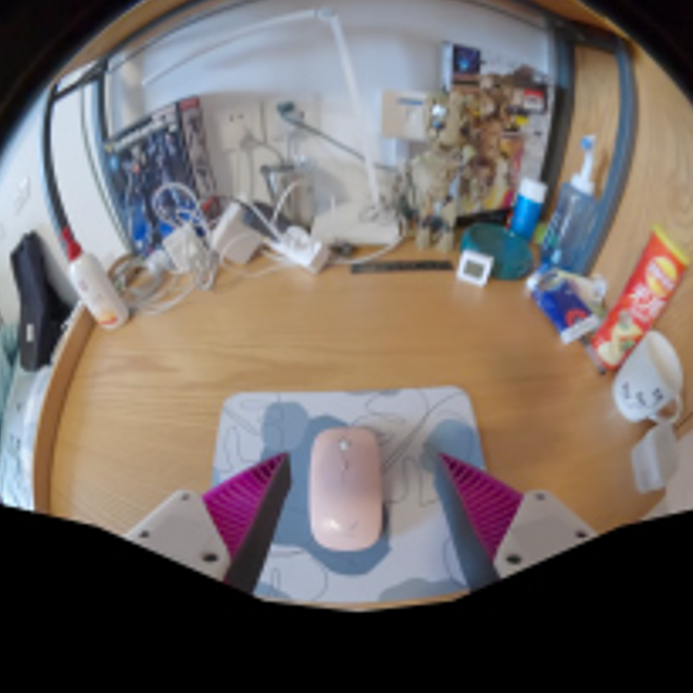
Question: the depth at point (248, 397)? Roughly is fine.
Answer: ~31 centimeters.

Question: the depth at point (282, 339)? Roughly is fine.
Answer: ~36 centimeters.

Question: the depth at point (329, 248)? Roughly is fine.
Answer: ~45 centimeters.

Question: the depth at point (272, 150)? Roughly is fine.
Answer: ~43 centimeters.

